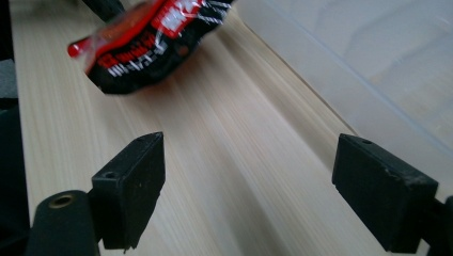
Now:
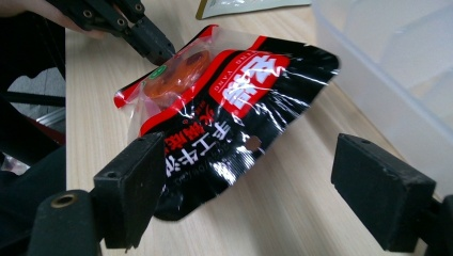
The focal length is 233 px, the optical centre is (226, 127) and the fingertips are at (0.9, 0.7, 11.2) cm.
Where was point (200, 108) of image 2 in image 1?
[144, 36]
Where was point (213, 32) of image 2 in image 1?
out of view
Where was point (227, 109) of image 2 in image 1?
[164, 33]
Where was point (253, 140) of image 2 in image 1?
[184, 49]
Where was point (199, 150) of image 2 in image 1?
[144, 62]
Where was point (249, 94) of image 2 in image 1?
[181, 21]
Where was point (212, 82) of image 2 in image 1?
[153, 17]
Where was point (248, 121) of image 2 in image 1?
[180, 38]
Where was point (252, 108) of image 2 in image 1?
[183, 30]
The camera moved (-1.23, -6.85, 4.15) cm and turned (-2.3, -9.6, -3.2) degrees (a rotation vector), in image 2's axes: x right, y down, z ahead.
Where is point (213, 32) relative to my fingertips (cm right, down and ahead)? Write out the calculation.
Same point in image 1: out of view, so can't triangulate
Estimated depth ≈ 19.4 cm
Right of the camera = (x - centre x) * depth / focal length = (213 - 226) * 19.4 / 233 = -1.1 cm
Down from the camera = (y - centre y) * depth / focal length = (32 - 127) * 19.4 / 233 = -7.9 cm
Offset = (right, down, depth) - fingertips = (-1.1, -7.9, 19.4) - (0.9, 0.7, 11.2) = (-2.0, -8.6, 8.2) cm
Between the fingers? no
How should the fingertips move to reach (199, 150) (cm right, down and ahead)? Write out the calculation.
Same point in image 1: (144, 62)
Lens distortion: small
Corrected for the turn = (144, 62) rotated by (2.3, 9.6, 3.2) degrees = (189, 51)
Shift in y = 51 - 150 = -99 px
Pixels from centre = 51 - 127 = -76 px
Depth = (focal length * move down - pixels from centre * move ahead) / shift = (233 * (-6.85) - (-76) * 4.15) / (-99) = (-1596.05 - (-315.4)) / (-99) = -1280.65 / (-99) = 12.9 cm
Right of the camera = (x - centre x) * depth / focal length = (199 - 226) * 12.9 / 233 = -1.5 cm
Down from the camera = (y - centre y) * depth / focal length = (150 - 127) * 12.9 / 233 = 1.3 cm
Offset = (right, down, depth) - fingertips = (-1.5, 1.3, 12.9) - (0.9, 0.7, 11.2) = (-2.4, 0.6, 1.7) cm
Between the fingers? maybe
